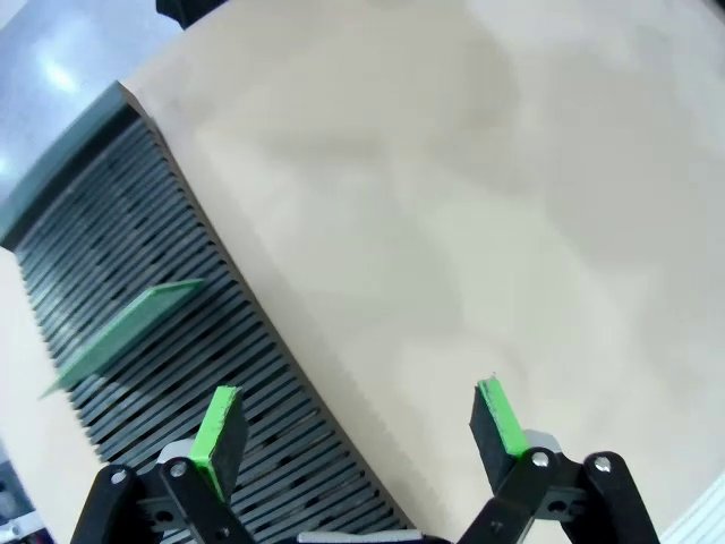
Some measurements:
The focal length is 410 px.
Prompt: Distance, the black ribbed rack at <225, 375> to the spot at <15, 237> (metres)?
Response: Somewhere around 0.241 m.

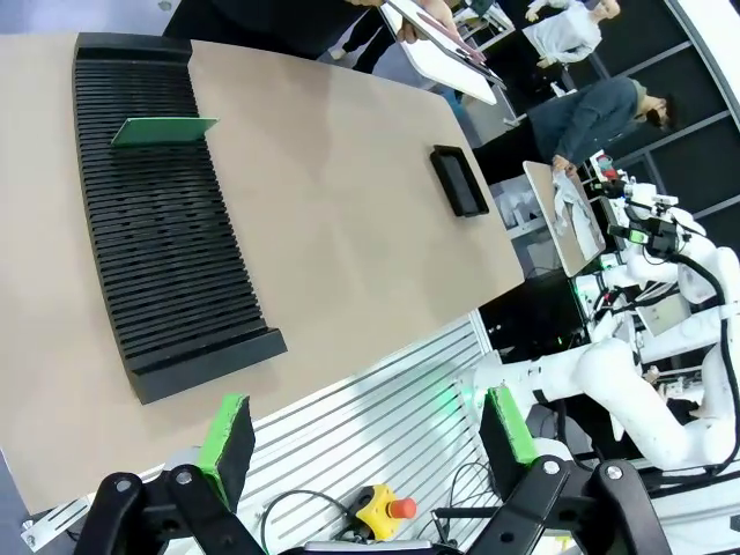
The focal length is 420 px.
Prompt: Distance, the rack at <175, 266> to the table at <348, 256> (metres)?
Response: Somewhere around 0.300 m.

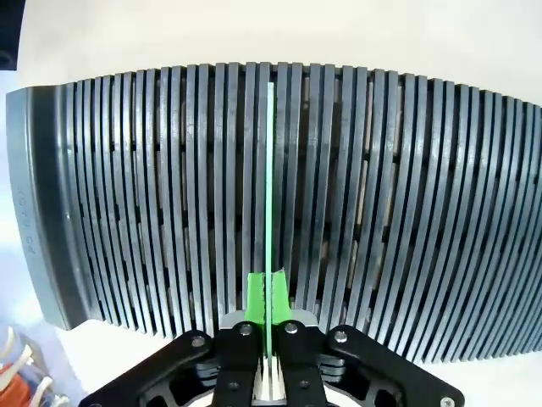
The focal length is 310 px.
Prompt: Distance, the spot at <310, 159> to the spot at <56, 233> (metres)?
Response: Somewhere around 0.176 m.

